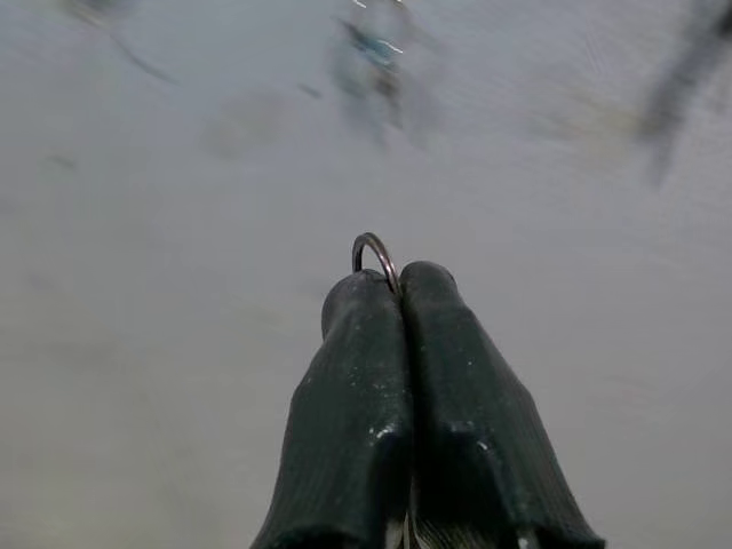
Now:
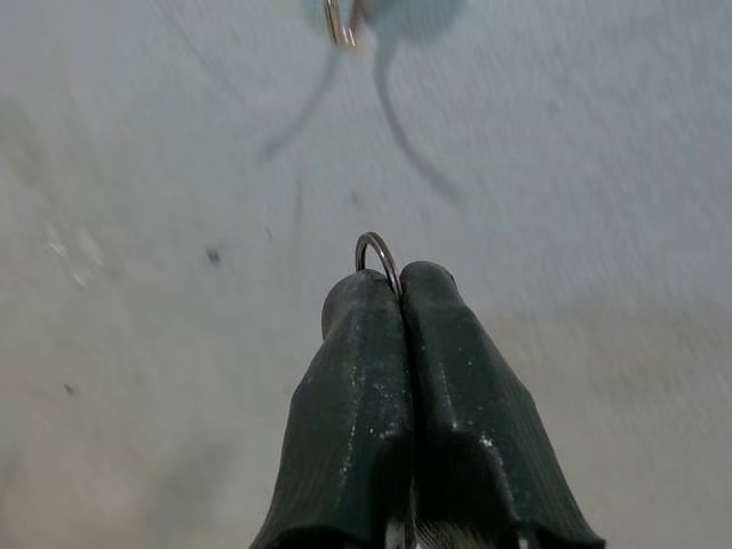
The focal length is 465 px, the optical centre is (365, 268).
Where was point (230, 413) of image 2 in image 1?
[122, 267]
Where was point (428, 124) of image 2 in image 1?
[159, 70]
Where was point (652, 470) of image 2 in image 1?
[295, 186]
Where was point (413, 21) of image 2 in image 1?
[137, 30]
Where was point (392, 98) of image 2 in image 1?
[141, 63]
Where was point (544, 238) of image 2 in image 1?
[218, 104]
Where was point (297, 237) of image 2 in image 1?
[123, 141]
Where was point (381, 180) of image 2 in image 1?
[150, 100]
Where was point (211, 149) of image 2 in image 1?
[64, 110]
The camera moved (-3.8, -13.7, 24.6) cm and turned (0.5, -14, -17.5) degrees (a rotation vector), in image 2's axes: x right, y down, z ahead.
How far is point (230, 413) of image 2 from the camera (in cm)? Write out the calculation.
Match in image 1: (122, 267)
Lens distortion: small
Corrected for the turn = (122, 267) rotated by (-0.5, 14, 17.5) degrees = (261, 221)
Disparity in y = 221 − 413 = -192 px
Pixels from centre = 221 − 268 = -47 px
Depth = (focal length × move down − pixels from centre × move ahead) / disparity = (465 × (-13.7) − (-47) × 24.6) / (-192) = (-6370.5 − (-1156.2)) / (-192) = -5214.3 / (-192) = 27.2 cm
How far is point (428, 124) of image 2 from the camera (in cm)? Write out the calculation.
Match in image 1: (159, 70)
Lens distortion: small
Corrected for the turn = (159, 70) rotated by (-0.5, 14, 17.5) degrees = (345, 53)
Disparity in x = 345 − 428 = -83 px
Pixels from centre = 345 − 365 = -20 px
Depth = (focal length × move right − pixels from centre × move ahead) / disparity = (465 × (-3.8) − (-20) × 24.6) / (-83) = (-1767 − (-492)) / (-83) = -1275 / (-83) = 15.4 cm
